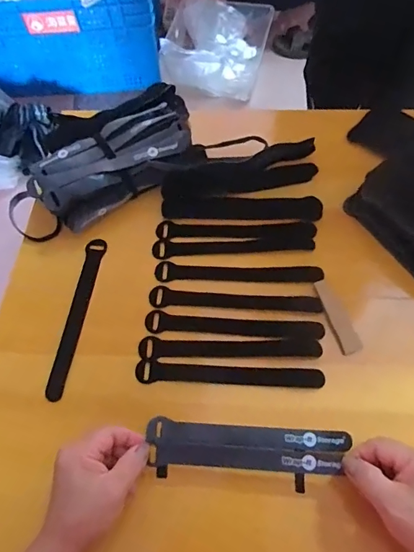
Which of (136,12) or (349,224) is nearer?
(349,224)

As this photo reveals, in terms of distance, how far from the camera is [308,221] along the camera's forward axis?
52.8cm

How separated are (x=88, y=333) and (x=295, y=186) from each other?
31.5 centimetres

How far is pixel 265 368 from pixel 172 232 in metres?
0.204

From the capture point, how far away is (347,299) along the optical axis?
47.9 cm

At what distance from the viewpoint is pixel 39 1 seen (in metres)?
1.132

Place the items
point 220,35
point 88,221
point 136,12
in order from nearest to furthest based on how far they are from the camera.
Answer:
point 88,221 → point 136,12 → point 220,35

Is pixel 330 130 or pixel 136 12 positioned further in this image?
pixel 136 12

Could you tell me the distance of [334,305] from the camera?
18.75 inches

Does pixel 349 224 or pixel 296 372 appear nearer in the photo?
pixel 296 372

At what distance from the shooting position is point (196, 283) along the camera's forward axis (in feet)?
1.651

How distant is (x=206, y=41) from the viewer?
4.650 feet

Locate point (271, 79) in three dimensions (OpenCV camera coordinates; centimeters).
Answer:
(22.1, -67.6, 145.1)

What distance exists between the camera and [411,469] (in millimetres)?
342

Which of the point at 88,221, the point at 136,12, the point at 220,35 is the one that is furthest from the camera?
the point at 220,35

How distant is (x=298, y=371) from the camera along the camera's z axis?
452mm

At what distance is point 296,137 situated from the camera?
22.05 inches

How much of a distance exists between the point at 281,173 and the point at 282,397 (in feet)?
0.924

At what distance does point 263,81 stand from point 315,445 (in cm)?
134.0

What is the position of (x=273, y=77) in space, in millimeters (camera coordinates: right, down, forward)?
(229, -682, 1445)

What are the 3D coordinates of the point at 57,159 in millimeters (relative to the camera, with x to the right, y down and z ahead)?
(-186, -146, 524)

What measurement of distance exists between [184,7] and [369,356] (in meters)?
1.317

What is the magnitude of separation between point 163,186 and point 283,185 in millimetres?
154
